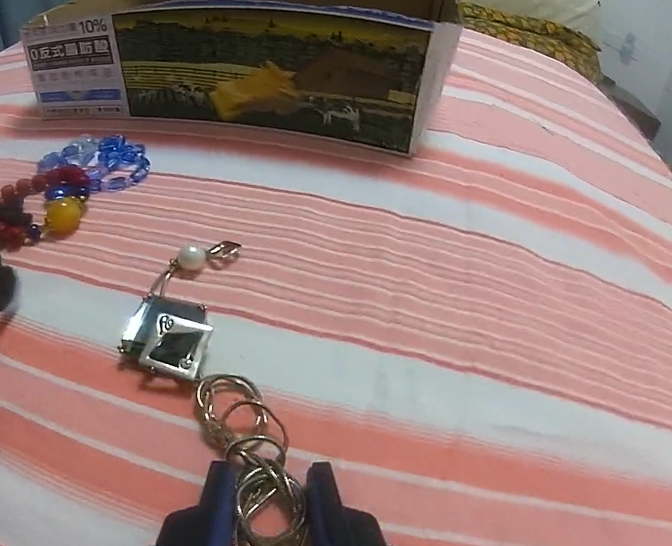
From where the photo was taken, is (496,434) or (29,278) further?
(29,278)

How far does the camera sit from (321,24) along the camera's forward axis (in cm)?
20.8

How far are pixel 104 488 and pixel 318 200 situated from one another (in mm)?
158

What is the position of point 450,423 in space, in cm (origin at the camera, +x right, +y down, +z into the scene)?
(4.0, 4.9, 13.9)

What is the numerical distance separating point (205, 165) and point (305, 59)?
82 mm

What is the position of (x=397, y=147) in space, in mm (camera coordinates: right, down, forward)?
(38, -75, 255)

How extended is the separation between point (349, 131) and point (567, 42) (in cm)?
218.5

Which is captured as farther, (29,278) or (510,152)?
(510,152)

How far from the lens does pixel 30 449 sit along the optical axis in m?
0.108

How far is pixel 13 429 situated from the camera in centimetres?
11.2

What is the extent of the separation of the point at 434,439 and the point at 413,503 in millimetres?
23

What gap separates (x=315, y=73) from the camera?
231mm

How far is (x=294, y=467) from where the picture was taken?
121 millimetres

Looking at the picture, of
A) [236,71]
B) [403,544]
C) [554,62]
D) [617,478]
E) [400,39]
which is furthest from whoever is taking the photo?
[554,62]

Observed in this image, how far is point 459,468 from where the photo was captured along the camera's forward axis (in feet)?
0.418

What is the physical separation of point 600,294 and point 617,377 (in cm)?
5.1

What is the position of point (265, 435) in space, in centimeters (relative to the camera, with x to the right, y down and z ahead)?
(-2.1, 5.0, 12.7)

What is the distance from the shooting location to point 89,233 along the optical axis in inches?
7.20

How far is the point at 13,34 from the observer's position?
3.935 feet

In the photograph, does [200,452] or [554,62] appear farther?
[554,62]

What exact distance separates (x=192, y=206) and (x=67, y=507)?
145 millimetres

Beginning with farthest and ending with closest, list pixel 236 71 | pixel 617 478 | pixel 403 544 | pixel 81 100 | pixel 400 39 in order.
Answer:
pixel 81 100 → pixel 236 71 → pixel 400 39 → pixel 617 478 → pixel 403 544

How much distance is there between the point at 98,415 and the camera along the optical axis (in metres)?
0.122
